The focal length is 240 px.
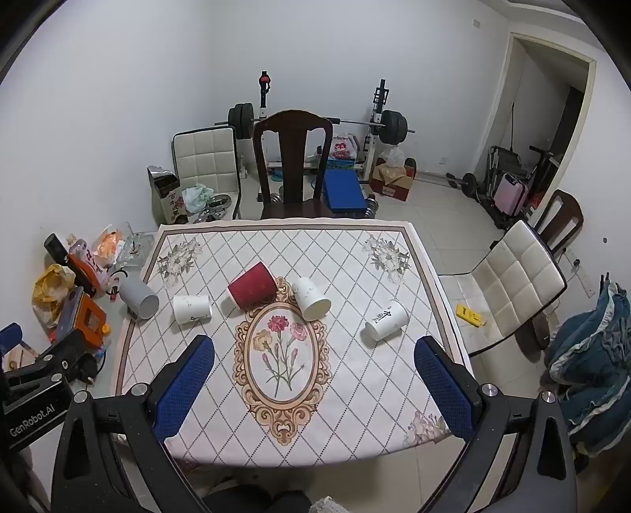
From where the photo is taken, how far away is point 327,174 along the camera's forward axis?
185.9 centimetres

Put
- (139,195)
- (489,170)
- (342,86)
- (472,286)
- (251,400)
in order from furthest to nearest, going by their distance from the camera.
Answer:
(489,170), (342,86), (472,286), (139,195), (251,400)

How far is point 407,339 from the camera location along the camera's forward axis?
21.66 inches

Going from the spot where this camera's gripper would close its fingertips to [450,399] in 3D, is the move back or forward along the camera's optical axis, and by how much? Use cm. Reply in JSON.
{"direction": "back", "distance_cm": 5.8}

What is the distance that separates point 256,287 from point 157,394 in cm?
48.8

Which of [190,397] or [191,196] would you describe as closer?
[190,397]

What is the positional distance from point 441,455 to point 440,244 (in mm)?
1590

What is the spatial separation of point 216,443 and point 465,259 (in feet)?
6.784

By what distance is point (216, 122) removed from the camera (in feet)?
6.091

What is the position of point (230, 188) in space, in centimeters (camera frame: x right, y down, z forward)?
(-51.6, -49.1, 139.4)

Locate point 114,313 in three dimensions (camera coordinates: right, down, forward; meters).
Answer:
(-0.580, 0.134, 0.524)

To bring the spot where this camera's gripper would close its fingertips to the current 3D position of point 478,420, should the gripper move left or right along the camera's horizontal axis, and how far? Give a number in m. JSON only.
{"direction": "right", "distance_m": 0.054}

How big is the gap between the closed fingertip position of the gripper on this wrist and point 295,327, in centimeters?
44.2

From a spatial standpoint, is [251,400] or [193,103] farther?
[193,103]

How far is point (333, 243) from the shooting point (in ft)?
2.421

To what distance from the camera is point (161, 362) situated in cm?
46.4

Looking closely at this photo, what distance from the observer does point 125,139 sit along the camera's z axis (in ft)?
2.296

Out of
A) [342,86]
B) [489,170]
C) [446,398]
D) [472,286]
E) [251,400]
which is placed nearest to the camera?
[446,398]

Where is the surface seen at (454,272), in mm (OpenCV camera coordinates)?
(1080, 32, 1647)

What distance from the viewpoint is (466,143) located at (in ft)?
7.217

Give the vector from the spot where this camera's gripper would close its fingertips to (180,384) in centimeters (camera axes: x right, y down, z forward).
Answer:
(-5.4, 0.9, -5.1)

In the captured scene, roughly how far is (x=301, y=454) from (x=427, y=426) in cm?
27.8

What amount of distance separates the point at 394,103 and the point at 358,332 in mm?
2300

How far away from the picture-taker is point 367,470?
80.8cm

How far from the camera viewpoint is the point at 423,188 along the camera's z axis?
95.64 inches

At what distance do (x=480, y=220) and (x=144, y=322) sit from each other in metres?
2.900
